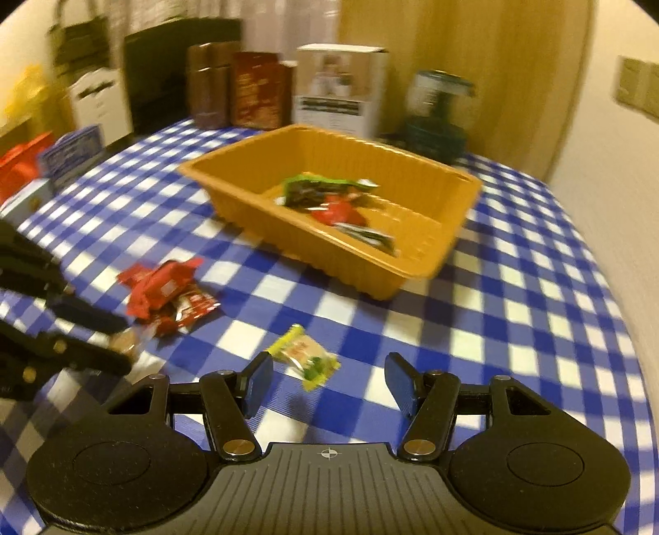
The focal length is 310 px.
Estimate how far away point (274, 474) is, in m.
0.047
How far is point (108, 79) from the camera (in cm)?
93.2
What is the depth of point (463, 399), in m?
0.082
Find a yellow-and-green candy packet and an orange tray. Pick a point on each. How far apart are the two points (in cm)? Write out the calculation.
Yellow-and-green candy packet: pixel (296, 348), depth ≈ 20.1 cm
Orange tray: pixel (422, 203), depth ≈ 35.2 cm
Offset in the image plane ≈ 19.5 cm
Depth offset = 35.2 - 20.1 = 15.1 cm
Straight-line distance = √(offset in the image plane² + depth offset²) = √(19.5² + 15.1²) = 24.7 cm
